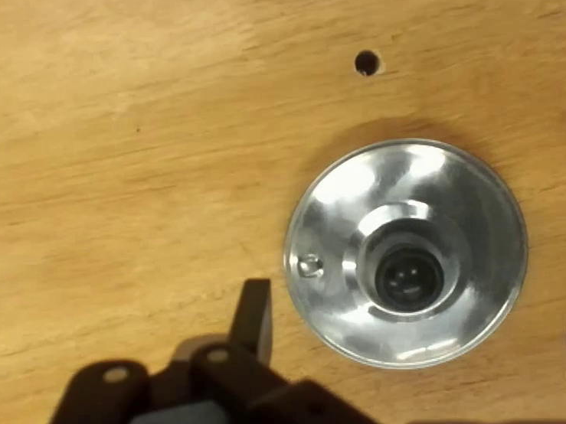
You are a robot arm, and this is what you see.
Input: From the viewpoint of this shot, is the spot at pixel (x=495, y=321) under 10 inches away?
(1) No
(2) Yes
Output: (2) Yes
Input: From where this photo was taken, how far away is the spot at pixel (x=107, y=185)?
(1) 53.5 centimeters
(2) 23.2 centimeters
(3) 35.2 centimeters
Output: (2) 23.2 centimeters
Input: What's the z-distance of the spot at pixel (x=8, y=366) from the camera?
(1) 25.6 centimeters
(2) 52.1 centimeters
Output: (1) 25.6 centimeters
